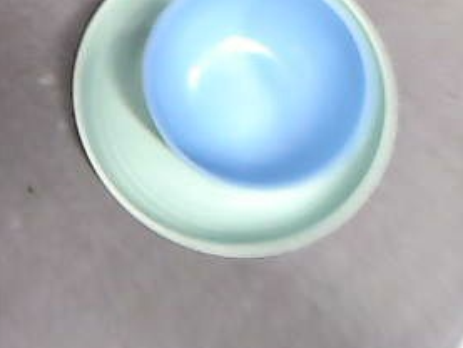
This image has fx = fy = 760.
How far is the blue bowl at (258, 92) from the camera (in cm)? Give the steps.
Real size ≈ 13.3 cm
Edge pixels: (144, 78), (366, 78)
Size in the image = 366 − 144 = 222 px
Depth = focal length × real size ÷ size in the image = 760 × 13.3 ÷ 222 = 45.5 cm
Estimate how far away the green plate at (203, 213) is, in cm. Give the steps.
Real size ≈ 20.7 cm
Edge pixels: (74, 102), (395, 102)
Size in the image = 395 − 74 = 321 px
Depth = focal length × real size ÷ size in the image = 760 × 20.7 ÷ 321 = 49.0 cm
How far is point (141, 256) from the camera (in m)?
0.454
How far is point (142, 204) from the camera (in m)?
0.449
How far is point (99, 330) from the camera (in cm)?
43.7
